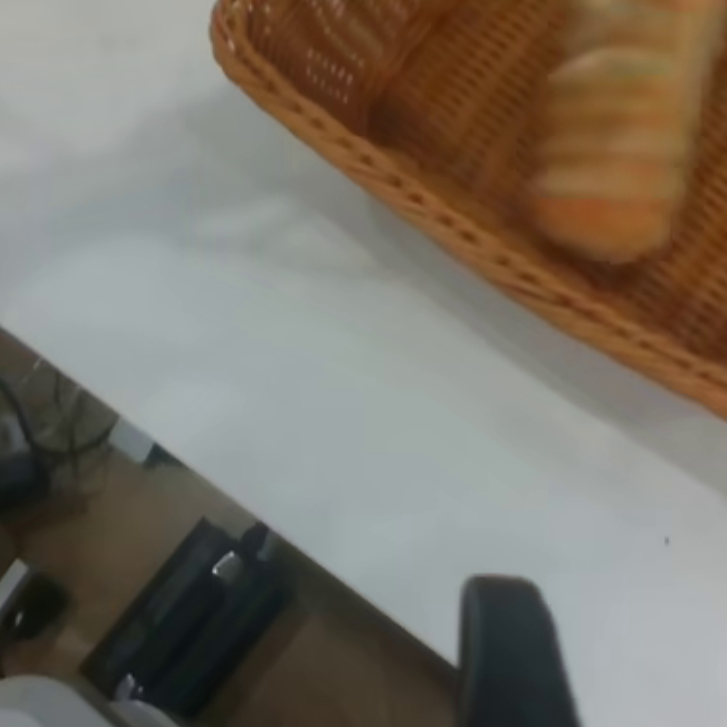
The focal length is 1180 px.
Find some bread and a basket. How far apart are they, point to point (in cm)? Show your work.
Bread: pixel (630, 84), depth ≈ 44.3 cm
Basket: pixel (455, 217), depth ≈ 42.2 cm
Offset across the image ≈ 8.5 cm
Depth offset = 44.3 - 42.2 = 2.1 cm
Total distance = sqrt(offset across the image^2 + depth offset^2) = sqrt(8.5^2 + 2.1^2) = 8.8 cm
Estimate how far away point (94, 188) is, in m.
0.569
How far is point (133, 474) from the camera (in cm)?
152.4
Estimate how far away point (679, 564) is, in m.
0.446
